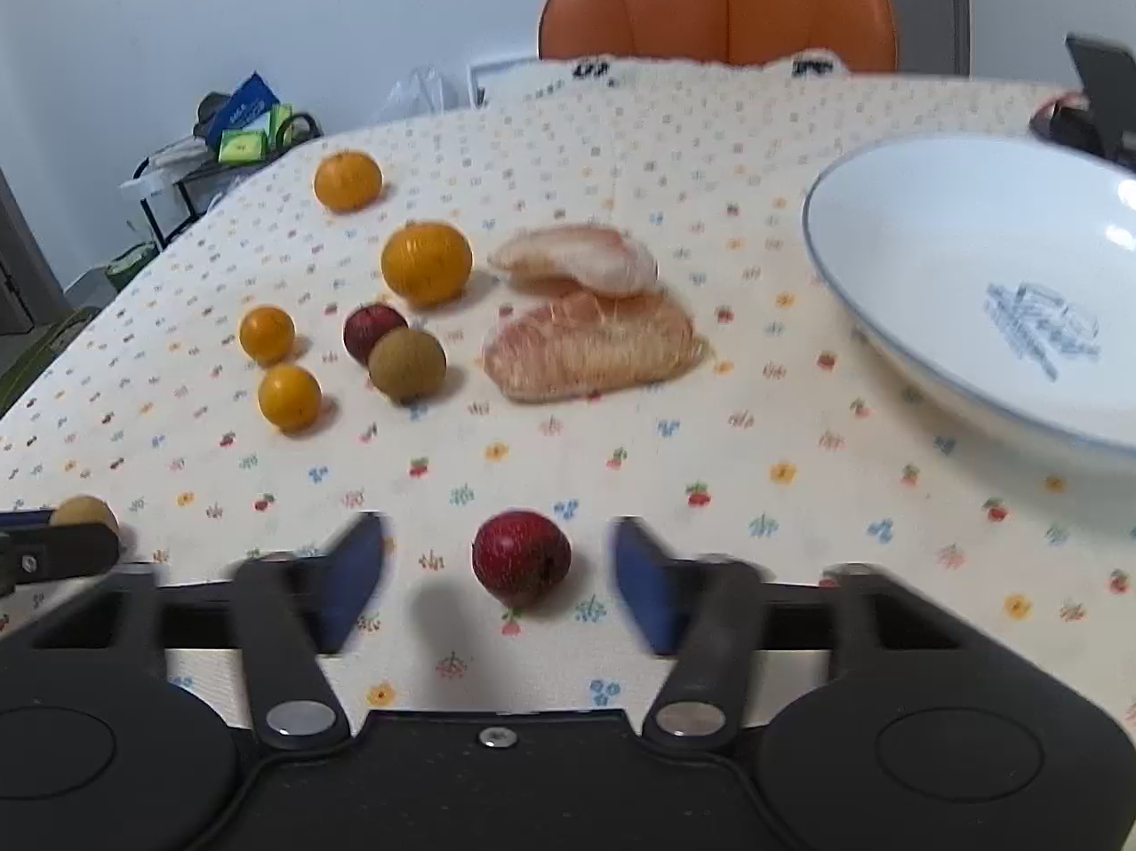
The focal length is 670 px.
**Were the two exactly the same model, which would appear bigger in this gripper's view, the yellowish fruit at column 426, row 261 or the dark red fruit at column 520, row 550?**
the dark red fruit

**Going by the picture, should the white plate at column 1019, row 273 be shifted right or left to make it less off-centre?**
left

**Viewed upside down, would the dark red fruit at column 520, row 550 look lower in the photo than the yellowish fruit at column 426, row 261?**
no

